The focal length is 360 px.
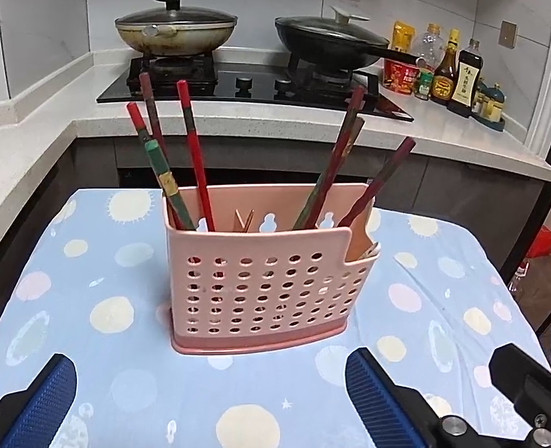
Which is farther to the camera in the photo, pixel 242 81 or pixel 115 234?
pixel 242 81

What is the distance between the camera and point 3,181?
0.404m

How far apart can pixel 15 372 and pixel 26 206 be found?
28.5 cm

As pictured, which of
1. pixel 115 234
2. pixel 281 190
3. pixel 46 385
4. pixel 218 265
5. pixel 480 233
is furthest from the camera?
pixel 480 233

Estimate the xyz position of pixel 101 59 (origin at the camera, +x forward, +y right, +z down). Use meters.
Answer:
(1.037, -0.569, -0.584)

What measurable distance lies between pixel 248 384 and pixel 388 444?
0.792 feet

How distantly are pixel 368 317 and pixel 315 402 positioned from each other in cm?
12.9

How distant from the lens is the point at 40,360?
26.5 centimetres

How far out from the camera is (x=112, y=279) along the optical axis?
36.6cm

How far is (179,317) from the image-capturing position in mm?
290

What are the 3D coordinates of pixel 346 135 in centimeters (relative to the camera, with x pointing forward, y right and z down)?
(28.4, 6.0, -7.2)

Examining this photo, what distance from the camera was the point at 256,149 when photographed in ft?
2.389

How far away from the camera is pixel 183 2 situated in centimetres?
99.5

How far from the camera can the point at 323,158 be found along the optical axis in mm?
764

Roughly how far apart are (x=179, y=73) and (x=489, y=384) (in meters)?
0.918

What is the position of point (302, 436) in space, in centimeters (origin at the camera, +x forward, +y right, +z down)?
(26.6, 3.0, 17.7)

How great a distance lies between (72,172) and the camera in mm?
630

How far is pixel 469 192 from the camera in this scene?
0.882 m

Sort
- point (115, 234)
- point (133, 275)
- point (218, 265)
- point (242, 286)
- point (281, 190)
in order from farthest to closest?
point (115, 234), point (133, 275), point (281, 190), point (242, 286), point (218, 265)

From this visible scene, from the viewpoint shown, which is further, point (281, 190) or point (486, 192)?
point (486, 192)

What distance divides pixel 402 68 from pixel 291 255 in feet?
3.436

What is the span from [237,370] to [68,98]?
75.9 centimetres

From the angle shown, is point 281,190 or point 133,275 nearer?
point 281,190
